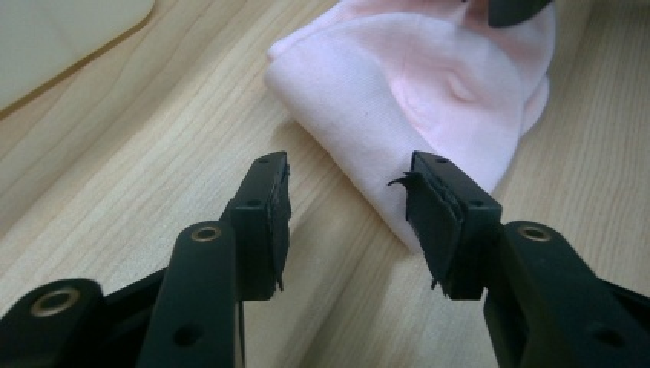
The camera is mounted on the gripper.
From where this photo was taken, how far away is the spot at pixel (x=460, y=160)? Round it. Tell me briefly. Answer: I'd estimate 12 centimetres.
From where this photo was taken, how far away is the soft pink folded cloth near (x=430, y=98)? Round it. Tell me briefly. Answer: I'd estimate 12 centimetres.
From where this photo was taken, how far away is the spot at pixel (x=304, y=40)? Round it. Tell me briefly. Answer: I'd estimate 11 centimetres.
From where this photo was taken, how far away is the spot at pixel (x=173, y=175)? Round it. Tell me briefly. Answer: I'd estimate 12 centimetres.
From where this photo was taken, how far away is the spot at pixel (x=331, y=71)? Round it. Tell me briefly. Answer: I'd estimate 11 centimetres.
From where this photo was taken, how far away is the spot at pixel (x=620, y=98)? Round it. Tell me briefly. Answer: I'd estimate 16 centimetres.
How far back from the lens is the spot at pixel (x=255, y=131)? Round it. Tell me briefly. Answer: 14 centimetres.
